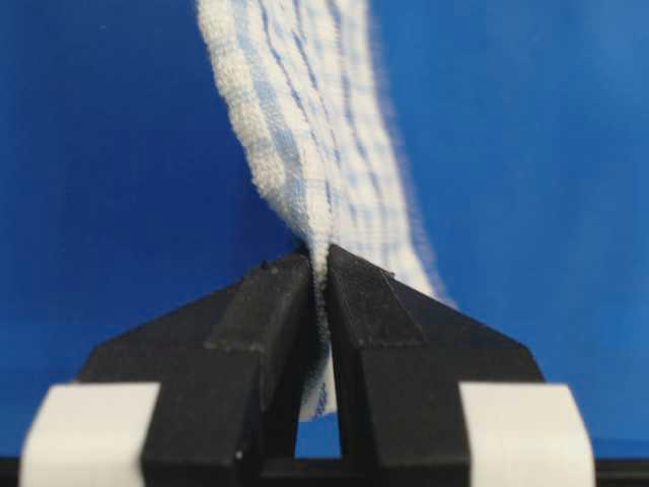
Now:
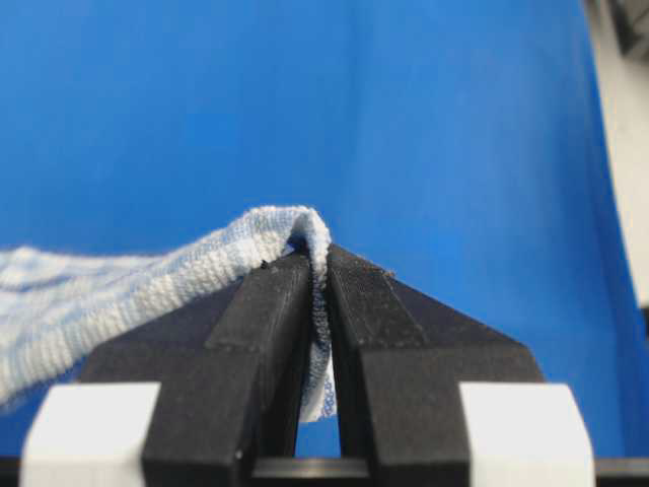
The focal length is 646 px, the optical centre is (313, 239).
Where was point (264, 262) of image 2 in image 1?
moved
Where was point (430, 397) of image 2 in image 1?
on the gripper
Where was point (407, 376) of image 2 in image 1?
on the gripper
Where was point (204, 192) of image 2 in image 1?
out of view
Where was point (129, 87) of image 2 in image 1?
out of view
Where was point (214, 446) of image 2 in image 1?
on the gripper
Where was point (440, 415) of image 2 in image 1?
on the gripper
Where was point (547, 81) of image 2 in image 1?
out of view
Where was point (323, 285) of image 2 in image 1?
moved
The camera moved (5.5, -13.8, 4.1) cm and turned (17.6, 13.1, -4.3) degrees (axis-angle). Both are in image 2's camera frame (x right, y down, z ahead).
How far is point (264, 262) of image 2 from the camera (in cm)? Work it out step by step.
In image 1: it moved, so can't triangulate
Depth by eye ~ 14.4 cm
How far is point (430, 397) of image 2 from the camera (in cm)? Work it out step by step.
In image 1: it moves with the camera, so can't triangulate
Depth by eye ~ 8.2 cm
